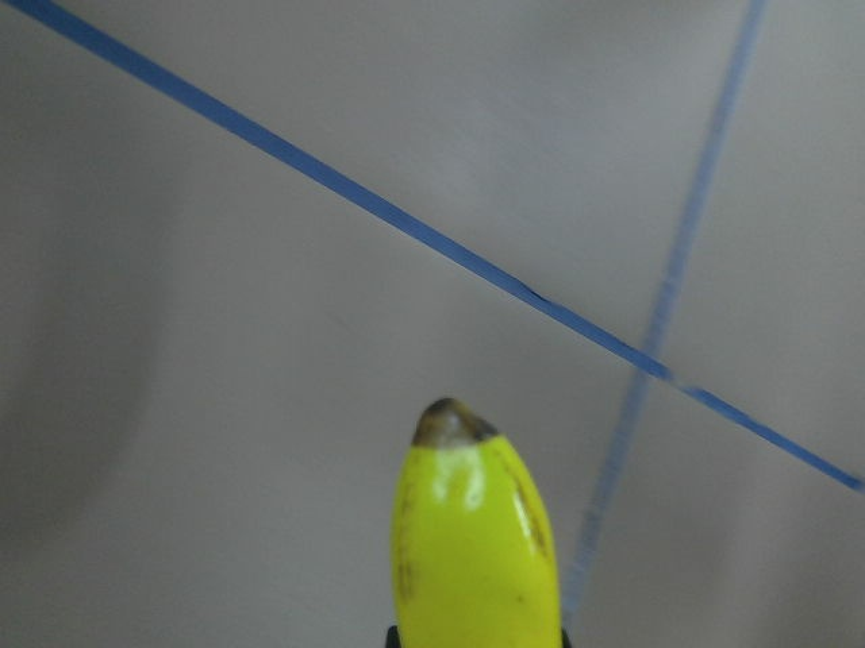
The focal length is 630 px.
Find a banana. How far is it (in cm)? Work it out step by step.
Position in the image: (473, 554)
Endpoints: (390, 528), (547, 520)
Apparent size = √((547 - 390)² + (528 - 520)²) = 157 px
Physical size ≈ 3.1 cm
Distance from the camera = focal length × physical size / apparent size = 630 × 3.1 / 157 = 12.4 cm
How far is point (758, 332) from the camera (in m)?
0.488
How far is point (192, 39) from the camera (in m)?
0.279
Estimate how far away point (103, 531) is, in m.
0.275
